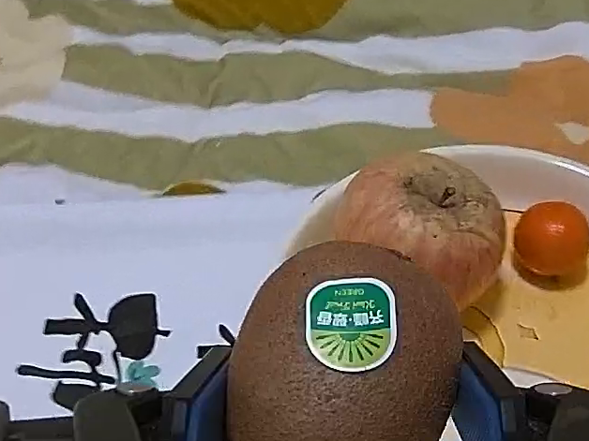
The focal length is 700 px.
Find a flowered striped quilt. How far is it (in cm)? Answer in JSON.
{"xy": [264, 41], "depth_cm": 81.0}
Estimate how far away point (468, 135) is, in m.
0.66
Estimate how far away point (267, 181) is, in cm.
65.4
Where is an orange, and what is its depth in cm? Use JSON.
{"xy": [552, 240], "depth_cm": 29.9}
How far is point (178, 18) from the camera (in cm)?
84.2
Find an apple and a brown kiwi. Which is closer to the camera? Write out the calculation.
Apple: pixel (421, 221), depth: about 25.9 cm
Brown kiwi: pixel (344, 383), depth: about 12.1 cm
Comparison: 12.1 < 25.9
Closer to the camera: brown kiwi
